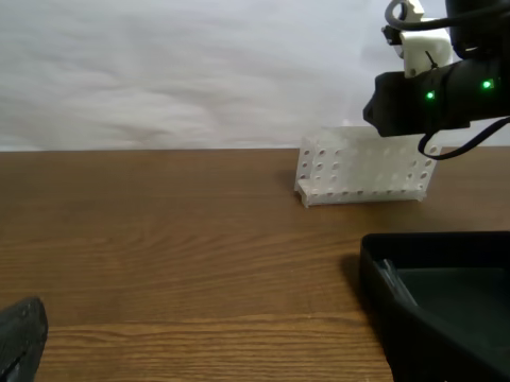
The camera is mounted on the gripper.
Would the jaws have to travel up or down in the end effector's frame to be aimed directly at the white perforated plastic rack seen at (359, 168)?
Go down.
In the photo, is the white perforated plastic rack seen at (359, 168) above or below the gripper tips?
The white perforated plastic rack seen at (359, 168) appears above the gripper tips in the photo.
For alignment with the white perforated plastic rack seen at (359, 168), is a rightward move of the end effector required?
yes
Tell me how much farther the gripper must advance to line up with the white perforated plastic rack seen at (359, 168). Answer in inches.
13.9 in in the pointing direction.
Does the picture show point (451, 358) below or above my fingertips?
Point (451, 358) appears below the fingertips in the picture.
